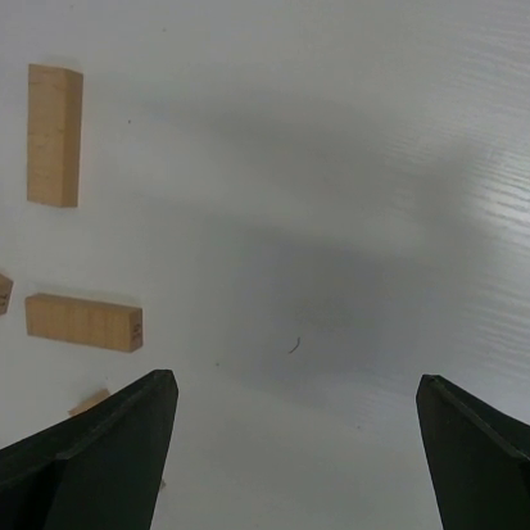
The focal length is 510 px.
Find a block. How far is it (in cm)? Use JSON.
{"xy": [54, 89], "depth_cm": 27.1}
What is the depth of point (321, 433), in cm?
29.0
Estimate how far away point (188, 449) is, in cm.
31.8
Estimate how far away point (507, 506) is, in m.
0.085
